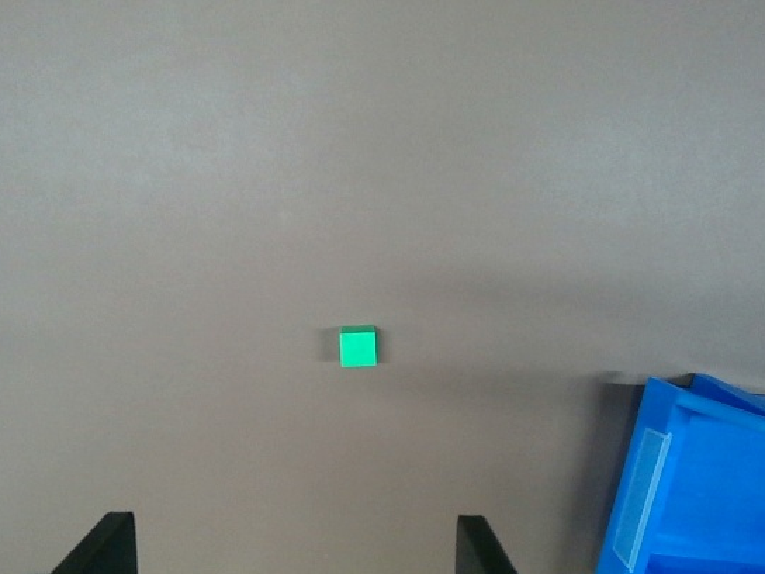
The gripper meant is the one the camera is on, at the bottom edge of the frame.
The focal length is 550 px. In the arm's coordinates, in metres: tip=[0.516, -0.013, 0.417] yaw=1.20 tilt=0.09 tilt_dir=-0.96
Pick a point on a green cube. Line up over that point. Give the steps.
Green cube: at (357, 346)
Spot straight below the gripper: (340, 345)
Error right in the image ≈ 0.017 m
Error up in the image ≈ -0.001 m
Image right, in the arm's axes = (cos(yaw), sin(yaw)) = (cos(1.20), sin(1.20)) = (0.362, 0.932)
Image up, in the arm's axes = (-sin(yaw), cos(yaw)) = (-0.932, 0.362)
Move = error right × image right + error up × image up = 0.017 × (0.362, 0.932) + (-0.001) × (-0.932, 0.362) = (0.007, 0.015) m
New position = tip + move = (0.516, -0.013) + (0.007, 0.015) = (0.523, 0.002) m
Distance to move = √(0.007² + 0.015²) = 0.017 m
Lined up already (within 0.02 m)? 0.017 < 0.02, so yes
